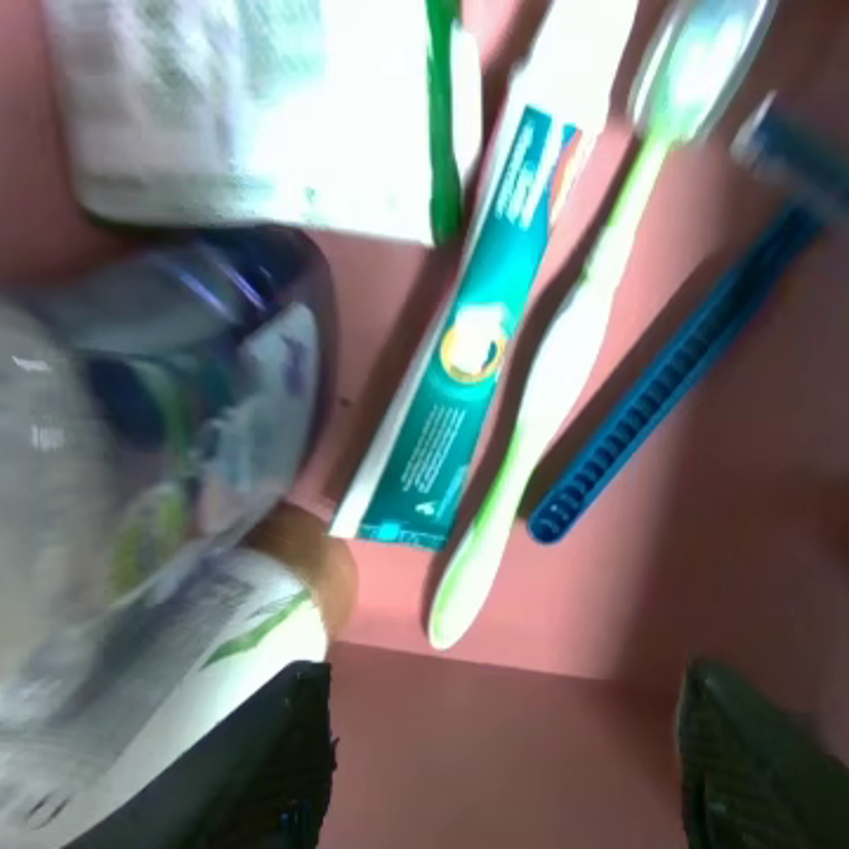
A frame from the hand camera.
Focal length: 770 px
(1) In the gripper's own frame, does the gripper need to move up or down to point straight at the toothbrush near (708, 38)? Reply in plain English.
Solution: You'd move up.
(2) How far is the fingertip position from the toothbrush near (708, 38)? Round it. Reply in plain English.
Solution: About 14 cm.
